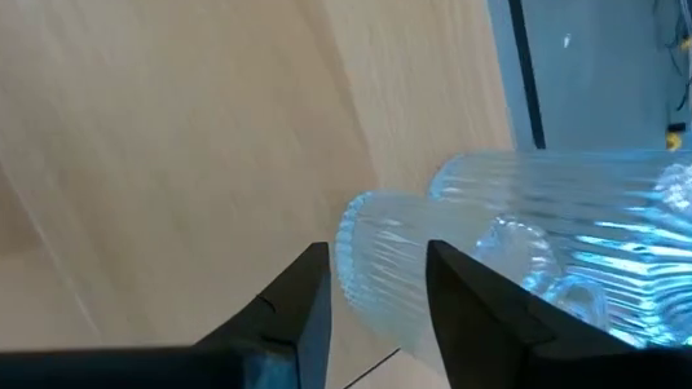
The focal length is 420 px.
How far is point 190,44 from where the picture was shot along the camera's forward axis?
0.423ft

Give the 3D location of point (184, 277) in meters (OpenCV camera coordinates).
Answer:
(-0.052, 0.027, 0.134)

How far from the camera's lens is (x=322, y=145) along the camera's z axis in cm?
15.7

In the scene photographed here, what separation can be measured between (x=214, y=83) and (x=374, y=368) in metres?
0.136

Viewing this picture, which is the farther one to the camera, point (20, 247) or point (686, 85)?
point (686, 85)

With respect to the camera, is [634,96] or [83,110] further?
[634,96]

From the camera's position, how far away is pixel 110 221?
121 mm

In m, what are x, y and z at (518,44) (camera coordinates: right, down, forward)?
(0.598, -0.522, 1.480)

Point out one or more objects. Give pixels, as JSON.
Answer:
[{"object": "clear ribbed vase", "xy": [567, 260]}]

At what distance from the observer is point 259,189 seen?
0.145m

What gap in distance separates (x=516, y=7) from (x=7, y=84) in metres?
1.634

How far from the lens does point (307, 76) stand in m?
0.151

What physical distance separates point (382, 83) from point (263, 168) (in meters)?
0.060

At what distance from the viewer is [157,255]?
12.9 cm

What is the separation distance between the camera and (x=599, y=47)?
1.737 m

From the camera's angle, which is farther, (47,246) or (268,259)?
(268,259)

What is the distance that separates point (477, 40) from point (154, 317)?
175 millimetres

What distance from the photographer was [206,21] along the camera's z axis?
0.131 metres
